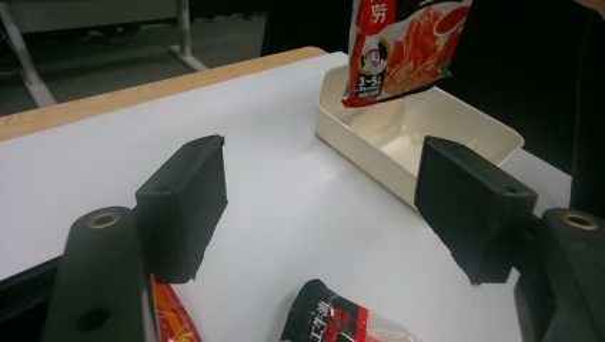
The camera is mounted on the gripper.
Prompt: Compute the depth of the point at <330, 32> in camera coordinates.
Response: Depth: 147.7 cm.

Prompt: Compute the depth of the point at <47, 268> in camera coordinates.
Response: Depth: 6.2 cm.

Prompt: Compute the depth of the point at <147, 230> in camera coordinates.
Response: Depth: 7.4 cm.

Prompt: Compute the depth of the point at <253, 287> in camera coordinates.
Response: Depth: 27.2 cm.

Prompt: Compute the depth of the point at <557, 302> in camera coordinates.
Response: Depth: 5.6 cm.

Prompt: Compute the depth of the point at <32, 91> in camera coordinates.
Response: Depth: 137.0 cm.

